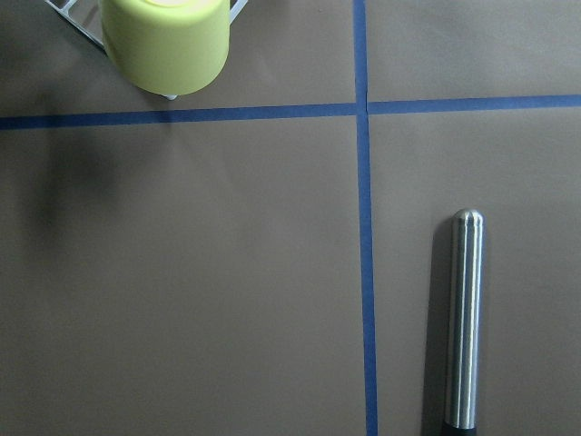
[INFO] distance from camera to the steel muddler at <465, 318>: 0.338 metres
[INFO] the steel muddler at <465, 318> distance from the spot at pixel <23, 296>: 0.361 metres
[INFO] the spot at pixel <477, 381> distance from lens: 0.344 metres
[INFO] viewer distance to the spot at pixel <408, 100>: 0.340 metres
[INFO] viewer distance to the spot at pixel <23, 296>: 0.348 metres
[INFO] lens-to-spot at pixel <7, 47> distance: 0.335 metres
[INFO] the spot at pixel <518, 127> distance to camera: 0.342 metres
